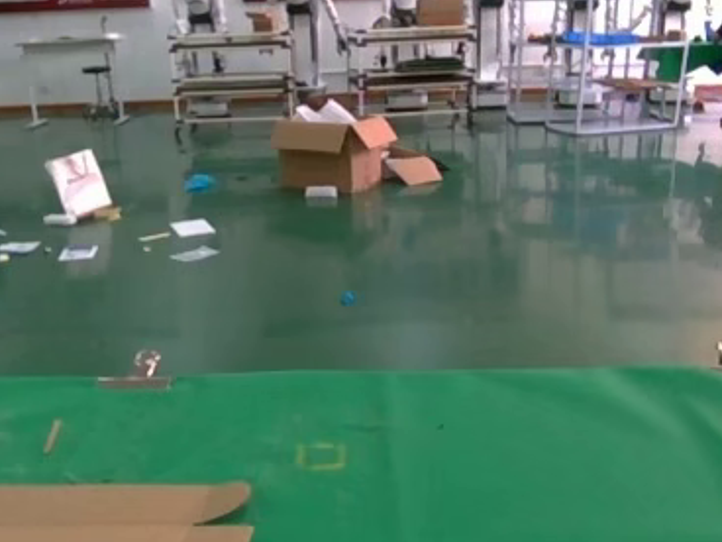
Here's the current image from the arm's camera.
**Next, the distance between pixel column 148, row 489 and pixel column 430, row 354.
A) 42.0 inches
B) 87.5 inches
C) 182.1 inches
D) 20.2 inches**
B

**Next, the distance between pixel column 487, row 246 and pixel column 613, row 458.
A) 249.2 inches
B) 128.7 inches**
B

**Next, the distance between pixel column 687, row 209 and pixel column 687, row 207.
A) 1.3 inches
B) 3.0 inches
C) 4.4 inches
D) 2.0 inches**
D

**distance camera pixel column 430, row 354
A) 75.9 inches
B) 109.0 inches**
B

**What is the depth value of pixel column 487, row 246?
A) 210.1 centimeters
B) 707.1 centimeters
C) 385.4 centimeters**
C

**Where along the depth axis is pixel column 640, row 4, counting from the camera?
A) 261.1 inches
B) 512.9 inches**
A

